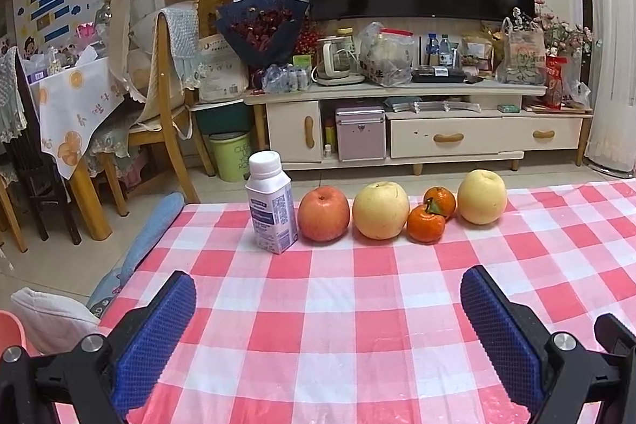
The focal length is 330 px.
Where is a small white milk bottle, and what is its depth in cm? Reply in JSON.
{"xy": [272, 205], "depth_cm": 41.3}
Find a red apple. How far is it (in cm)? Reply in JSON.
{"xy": [325, 213], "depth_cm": 44.3}
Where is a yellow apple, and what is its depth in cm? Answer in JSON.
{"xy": [381, 209], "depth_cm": 43.1}
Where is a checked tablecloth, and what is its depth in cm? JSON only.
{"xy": [333, 345], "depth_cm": 30.6}
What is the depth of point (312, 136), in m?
1.503
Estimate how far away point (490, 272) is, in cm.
37.2
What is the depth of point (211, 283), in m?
0.399
